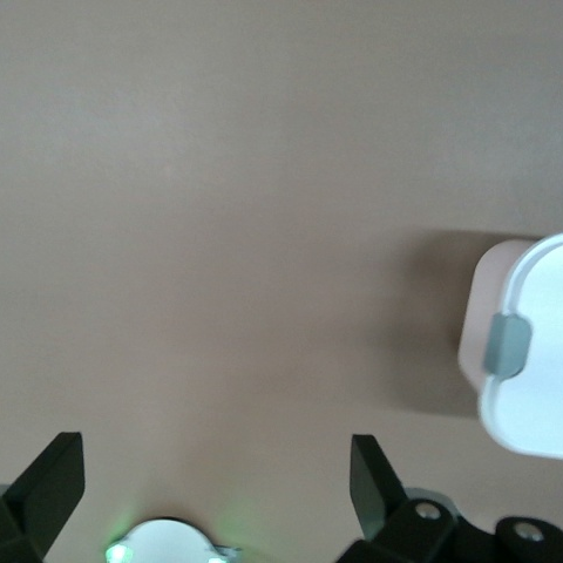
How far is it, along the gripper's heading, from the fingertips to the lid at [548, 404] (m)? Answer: roughly 0.291 metres
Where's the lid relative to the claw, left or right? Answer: right
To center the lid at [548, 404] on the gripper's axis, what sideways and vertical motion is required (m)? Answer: 0.320 metres to the right and 0.084 metres down
